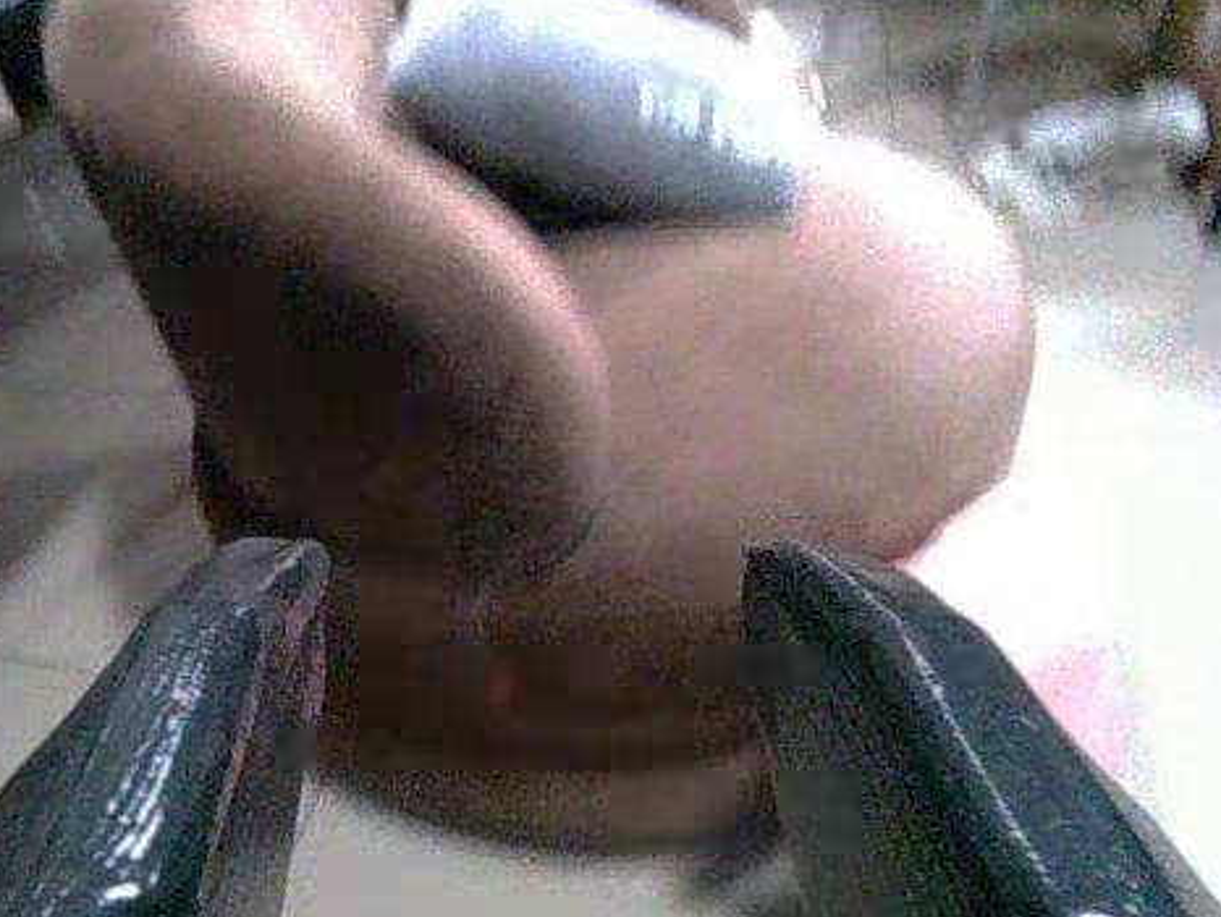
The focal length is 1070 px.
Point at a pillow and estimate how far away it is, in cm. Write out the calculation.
Location: (575, 90)
Opposite edges: (406, 10), (794, 194)
Apparent span = sqrt((794 - 406)^2 + (194 - 10)^2) = 429 px
True span: about 36.7 cm
Distance = focal length * true span / apparent span = 1070 * 36.7 / 429 = 91.5 cm
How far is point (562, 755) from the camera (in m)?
0.809
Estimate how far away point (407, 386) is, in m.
0.618
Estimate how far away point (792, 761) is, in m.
0.090
